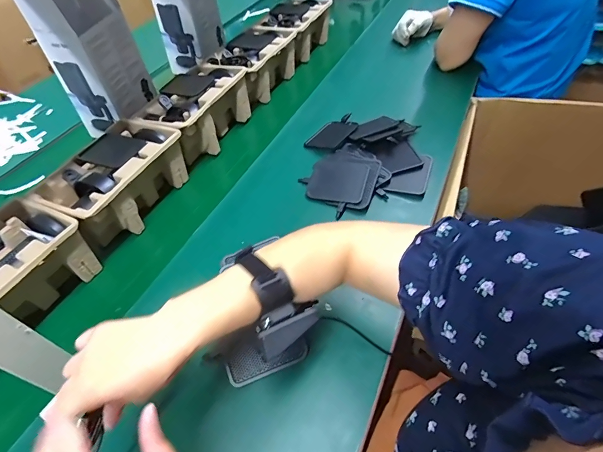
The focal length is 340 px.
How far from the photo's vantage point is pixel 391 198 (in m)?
0.585

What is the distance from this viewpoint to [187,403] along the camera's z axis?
0.394 meters

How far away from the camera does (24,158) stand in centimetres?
74.6

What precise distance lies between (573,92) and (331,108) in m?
1.006

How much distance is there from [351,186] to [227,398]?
36.9 cm

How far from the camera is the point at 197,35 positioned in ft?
2.923

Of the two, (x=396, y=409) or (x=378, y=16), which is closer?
(x=396, y=409)

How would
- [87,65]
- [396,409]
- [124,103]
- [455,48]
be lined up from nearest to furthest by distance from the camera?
[396,409], [87,65], [124,103], [455,48]

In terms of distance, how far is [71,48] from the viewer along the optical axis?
62.0 cm

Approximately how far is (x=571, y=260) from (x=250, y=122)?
0.720m

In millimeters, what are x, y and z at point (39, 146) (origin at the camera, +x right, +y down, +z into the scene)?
(-619, -189, 766)

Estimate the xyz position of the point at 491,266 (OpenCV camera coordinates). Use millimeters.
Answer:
(126, 27, 234)

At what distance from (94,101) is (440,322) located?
0.779 meters

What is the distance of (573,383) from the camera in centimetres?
18.0

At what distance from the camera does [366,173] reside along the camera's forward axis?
59.2cm

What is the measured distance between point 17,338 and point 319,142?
0.556 metres

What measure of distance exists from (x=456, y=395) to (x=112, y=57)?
814mm

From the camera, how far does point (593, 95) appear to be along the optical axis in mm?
1309

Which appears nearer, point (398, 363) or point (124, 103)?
point (398, 363)

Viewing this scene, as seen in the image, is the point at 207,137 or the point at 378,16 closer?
the point at 207,137

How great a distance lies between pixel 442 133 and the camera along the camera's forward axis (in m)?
0.969

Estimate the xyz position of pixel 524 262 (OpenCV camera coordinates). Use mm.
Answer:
(137, 22, 218)

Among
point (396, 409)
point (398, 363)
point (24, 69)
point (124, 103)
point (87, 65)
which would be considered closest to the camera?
point (398, 363)
